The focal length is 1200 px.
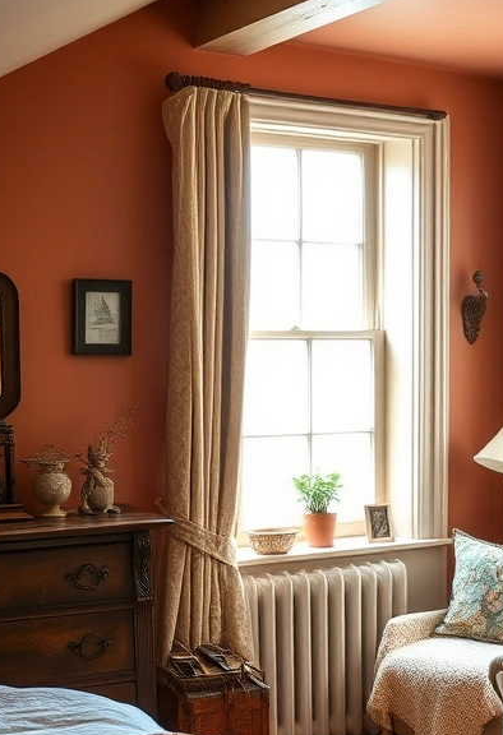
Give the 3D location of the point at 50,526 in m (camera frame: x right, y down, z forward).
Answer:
(-0.64, 0.51, 3.85)

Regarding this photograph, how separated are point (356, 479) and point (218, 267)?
129 centimetres

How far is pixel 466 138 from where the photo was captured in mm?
5381

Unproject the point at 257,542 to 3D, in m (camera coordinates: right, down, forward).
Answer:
(0.02, 0.70, 4.75)

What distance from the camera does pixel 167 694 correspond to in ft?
13.7

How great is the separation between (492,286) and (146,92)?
1.83m

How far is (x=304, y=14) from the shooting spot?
398cm

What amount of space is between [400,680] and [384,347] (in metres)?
1.56

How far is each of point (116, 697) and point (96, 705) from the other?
2.92 ft

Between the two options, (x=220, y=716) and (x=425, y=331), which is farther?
(x=425, y=331)

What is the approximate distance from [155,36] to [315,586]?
2.17 metres

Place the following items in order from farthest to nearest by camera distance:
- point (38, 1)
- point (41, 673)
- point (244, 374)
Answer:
1. point (244, 374)
2. point (41, 673)
3. point (38, 1)

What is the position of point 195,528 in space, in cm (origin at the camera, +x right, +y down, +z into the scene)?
(-20, 60, 444)

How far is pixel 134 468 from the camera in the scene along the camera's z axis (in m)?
4.53

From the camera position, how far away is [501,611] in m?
4.57

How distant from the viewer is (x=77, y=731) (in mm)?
2762

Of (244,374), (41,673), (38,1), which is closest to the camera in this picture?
(38,1)

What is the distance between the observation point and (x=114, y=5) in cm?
372

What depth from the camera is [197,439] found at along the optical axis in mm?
4452

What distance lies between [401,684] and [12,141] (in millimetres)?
2404

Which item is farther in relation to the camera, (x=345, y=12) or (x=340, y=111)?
(x=340, y=111)

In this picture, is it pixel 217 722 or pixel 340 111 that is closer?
pixel 217 722

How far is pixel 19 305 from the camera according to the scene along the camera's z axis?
4323 millimetres
